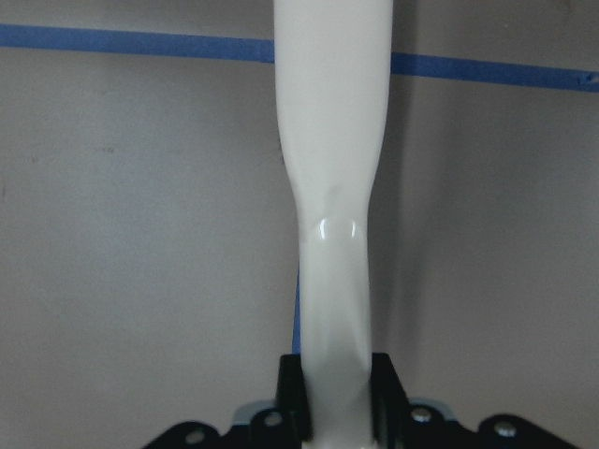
The photo places the spot at (206,322) at a depth of 9.4 inches.
Measured point to point, the spot at (206,322) and the spot at (8,222) are 4.4 inches apart.
Of the spot at (352,152) and the spot at (577,307), the lower depth value goes to the spot at (352,152).
